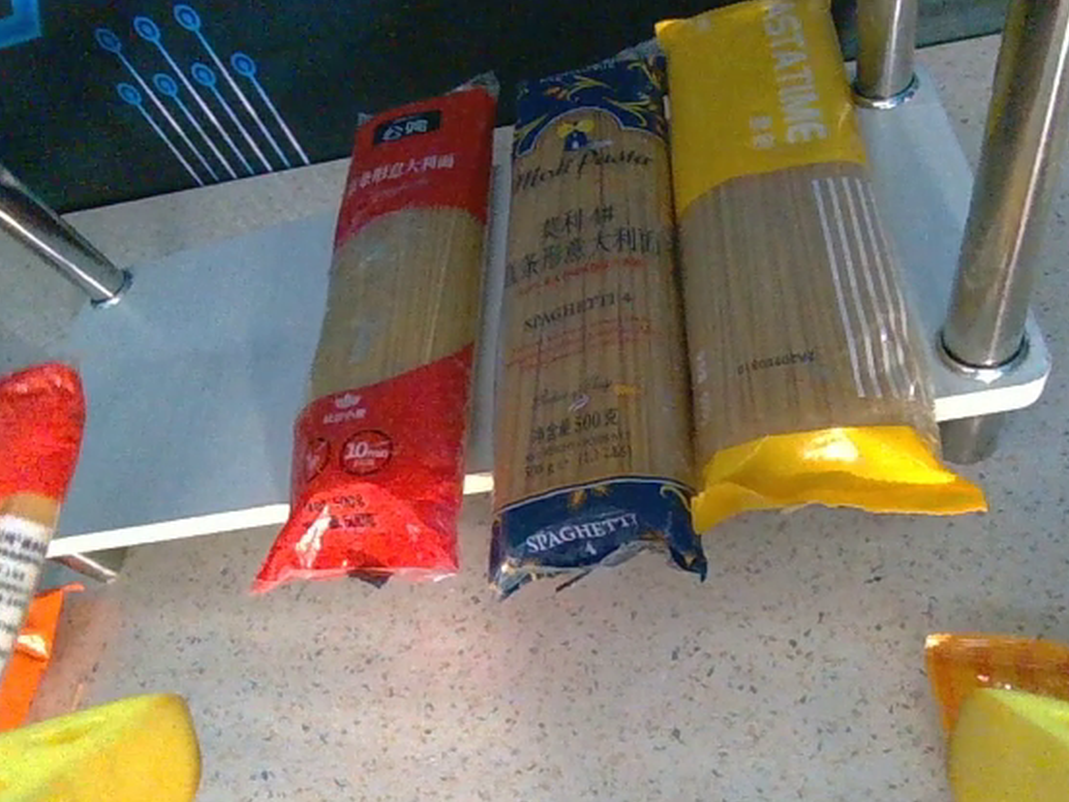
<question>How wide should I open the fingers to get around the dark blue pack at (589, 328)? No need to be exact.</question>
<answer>7 cm wide.</answer>
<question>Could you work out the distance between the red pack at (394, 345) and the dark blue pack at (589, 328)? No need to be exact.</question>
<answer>Around 9 cm.</answer>
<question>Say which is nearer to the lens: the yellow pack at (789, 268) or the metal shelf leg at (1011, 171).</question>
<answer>The metal shelf leg is closer.</answer>
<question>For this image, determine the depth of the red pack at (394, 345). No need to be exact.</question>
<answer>The red pack at (394, 345) sits about 32 cm away.</answer>
